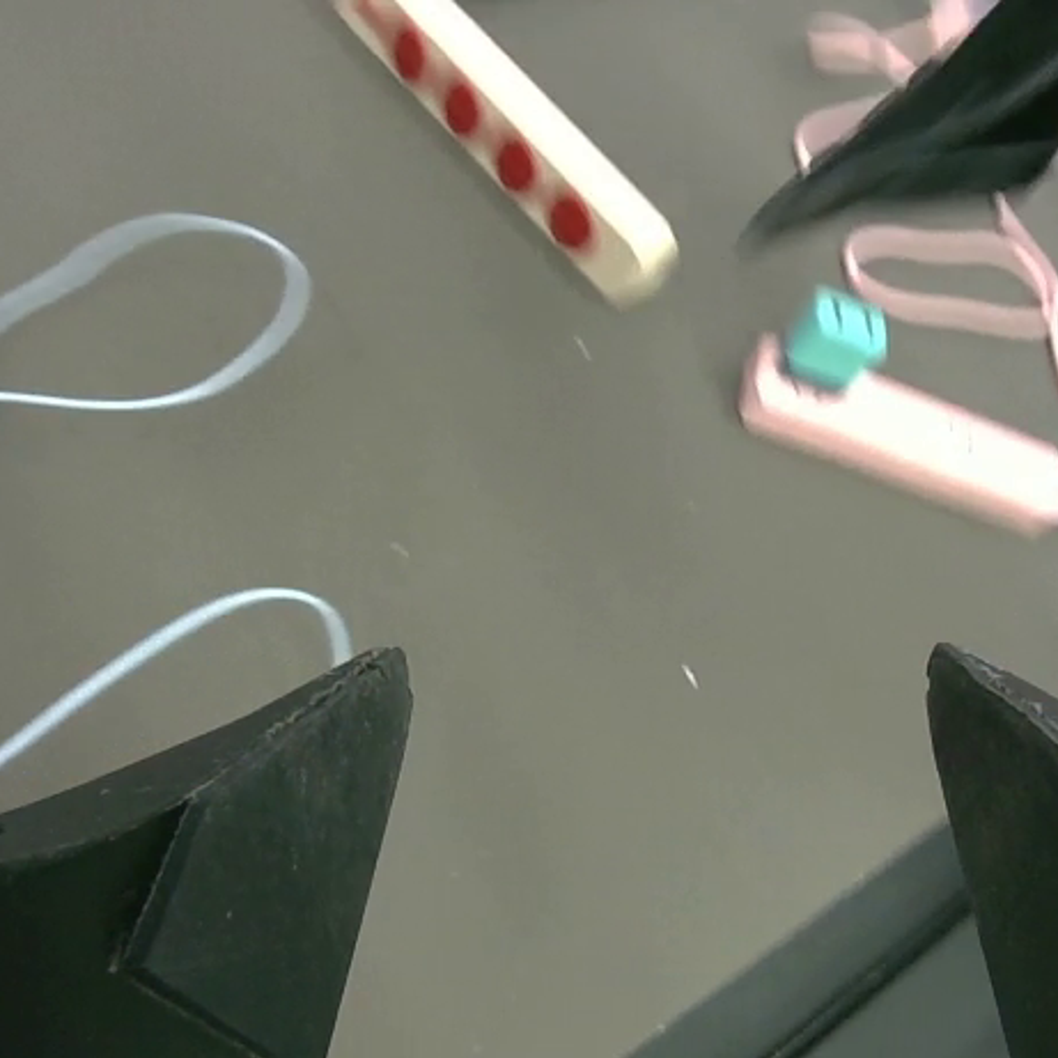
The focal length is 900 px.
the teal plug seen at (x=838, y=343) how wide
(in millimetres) I'd put it at 46 millimetres.
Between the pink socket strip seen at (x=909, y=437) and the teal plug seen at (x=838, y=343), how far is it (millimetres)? Approximately 81 millimetres.
